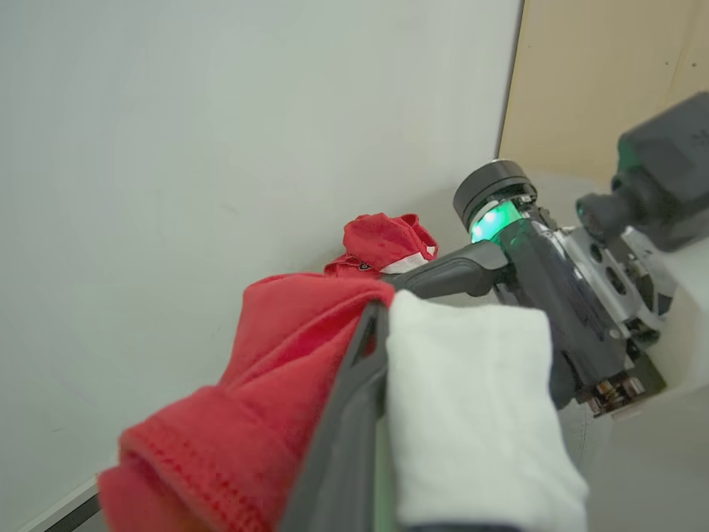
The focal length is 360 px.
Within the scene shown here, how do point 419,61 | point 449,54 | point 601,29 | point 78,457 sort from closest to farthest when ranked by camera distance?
point 78,457, point 419,61, point 449,54, point 601,29

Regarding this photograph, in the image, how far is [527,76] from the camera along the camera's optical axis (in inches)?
60.78

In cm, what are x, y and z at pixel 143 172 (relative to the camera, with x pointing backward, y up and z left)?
(-54.7, 13.6, 30.6)

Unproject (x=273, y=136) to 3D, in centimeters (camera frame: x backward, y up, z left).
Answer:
(-71.0, 24.7, 15.3)

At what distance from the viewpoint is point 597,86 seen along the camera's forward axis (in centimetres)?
141.6

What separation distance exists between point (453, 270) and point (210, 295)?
2.036ft

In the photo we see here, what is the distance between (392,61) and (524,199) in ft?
2.93

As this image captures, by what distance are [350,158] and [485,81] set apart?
891mm

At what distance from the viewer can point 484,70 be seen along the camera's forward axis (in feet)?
4.59

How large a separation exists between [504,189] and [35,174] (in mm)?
538

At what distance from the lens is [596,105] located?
144.1 cm

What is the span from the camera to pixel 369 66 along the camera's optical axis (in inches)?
34.09

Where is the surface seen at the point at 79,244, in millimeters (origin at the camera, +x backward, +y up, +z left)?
(-504, 28, 370)

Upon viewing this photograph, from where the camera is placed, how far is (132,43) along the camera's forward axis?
1.618ft

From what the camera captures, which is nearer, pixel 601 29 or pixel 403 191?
pixel 403 191

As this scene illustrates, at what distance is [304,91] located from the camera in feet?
2.42

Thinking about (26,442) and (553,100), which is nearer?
(26,442)

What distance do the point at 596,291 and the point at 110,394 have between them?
0.69 meters

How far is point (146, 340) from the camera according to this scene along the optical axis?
2.005 feet

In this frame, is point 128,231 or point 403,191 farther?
point 403,191

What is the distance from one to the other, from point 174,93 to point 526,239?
0.57 meters

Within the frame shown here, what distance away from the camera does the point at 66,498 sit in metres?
0.56

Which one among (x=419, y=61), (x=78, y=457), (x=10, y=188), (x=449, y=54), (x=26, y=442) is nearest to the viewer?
(x=10, y=188)
